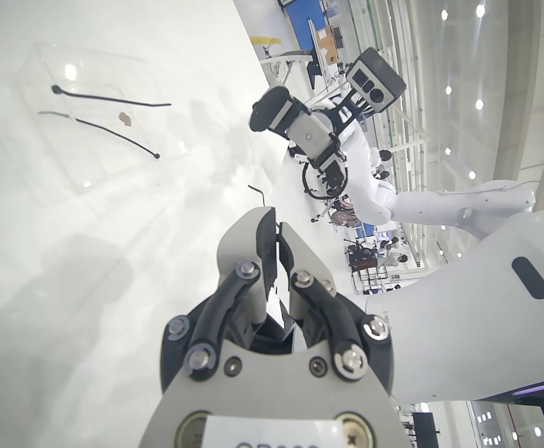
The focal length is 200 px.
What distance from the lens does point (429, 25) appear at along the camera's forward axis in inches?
149.34

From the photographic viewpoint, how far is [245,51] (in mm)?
519

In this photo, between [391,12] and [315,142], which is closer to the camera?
[315,142]

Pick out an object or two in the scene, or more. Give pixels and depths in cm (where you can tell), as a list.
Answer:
- shallow clear tray (89, 74)
- small brownish scrap (125, 119): 19.7 cm

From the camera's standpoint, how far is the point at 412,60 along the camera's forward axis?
14.151 ft

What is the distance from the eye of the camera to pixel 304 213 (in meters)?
3.222

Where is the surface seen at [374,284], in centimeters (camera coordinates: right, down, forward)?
(274.2, 167.8, 557.9)

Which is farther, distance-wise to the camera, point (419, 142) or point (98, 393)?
point (419, 142)

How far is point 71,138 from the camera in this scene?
151 millimetres

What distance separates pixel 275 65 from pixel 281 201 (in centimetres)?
175.0

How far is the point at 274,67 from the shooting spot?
2.536 meters

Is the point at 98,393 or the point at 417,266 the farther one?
the point at 417,266

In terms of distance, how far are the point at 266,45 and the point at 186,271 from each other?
371.7cm

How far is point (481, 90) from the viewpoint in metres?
3.589

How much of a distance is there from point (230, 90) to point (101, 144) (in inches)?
12.42

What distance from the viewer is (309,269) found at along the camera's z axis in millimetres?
95

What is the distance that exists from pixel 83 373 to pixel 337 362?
7.08 inches

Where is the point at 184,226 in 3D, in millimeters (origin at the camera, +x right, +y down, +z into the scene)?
(-109, 2, 241)
